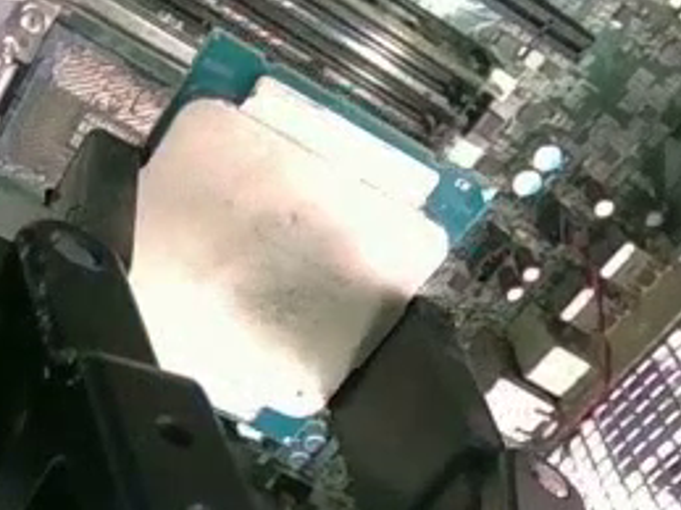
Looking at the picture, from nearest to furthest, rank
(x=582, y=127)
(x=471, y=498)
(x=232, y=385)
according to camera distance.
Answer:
(x=471, y=498) < (x=232, y=385) < (x=582, y=127)

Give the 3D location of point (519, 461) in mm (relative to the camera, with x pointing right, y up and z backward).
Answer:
(20, -24, -124)

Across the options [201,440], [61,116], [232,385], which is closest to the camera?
[201,440]

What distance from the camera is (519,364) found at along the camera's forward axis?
1.103ft

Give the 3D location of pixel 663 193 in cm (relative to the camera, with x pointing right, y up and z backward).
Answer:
(9.6, 1.8, -33.3)

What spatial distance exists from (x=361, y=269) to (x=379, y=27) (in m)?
0.17

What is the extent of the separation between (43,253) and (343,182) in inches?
1.88

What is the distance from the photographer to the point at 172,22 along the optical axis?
11.57 inches

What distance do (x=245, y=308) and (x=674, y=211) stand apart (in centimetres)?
21.4

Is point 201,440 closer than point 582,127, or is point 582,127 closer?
point 201,440

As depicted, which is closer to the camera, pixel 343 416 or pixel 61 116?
pixel 343 416

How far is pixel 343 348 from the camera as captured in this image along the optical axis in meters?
0.15

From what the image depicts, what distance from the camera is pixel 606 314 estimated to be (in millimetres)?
335

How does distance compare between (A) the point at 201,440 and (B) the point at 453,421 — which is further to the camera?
(B) the point at 453,421

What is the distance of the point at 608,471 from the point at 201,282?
19.7cm

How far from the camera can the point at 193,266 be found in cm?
14.4

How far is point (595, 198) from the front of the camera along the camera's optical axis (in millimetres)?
330

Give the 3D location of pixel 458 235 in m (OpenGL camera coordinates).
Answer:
(0.016, 0.003, -0.148)

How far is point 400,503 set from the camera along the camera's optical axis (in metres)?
0.13

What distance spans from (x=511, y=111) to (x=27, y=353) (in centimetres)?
24.2

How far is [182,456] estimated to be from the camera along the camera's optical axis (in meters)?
0.08

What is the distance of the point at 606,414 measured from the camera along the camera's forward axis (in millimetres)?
322

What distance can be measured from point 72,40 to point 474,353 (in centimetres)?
16.2
